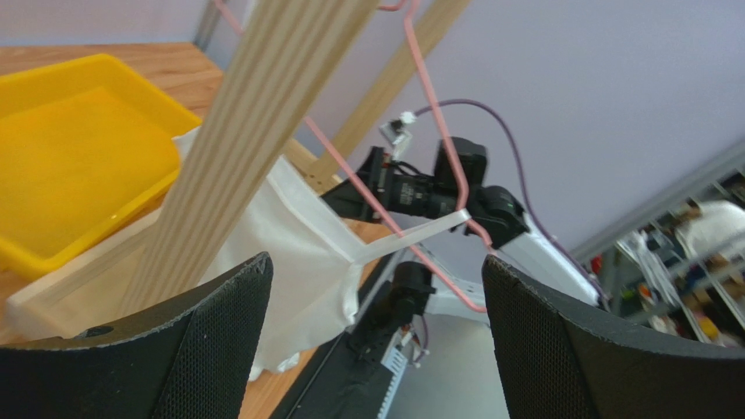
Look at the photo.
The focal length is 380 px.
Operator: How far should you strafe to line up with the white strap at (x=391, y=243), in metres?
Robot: 0.012 metres right.
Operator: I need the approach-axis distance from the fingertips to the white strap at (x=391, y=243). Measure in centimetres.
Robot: 10.3 centimetres.
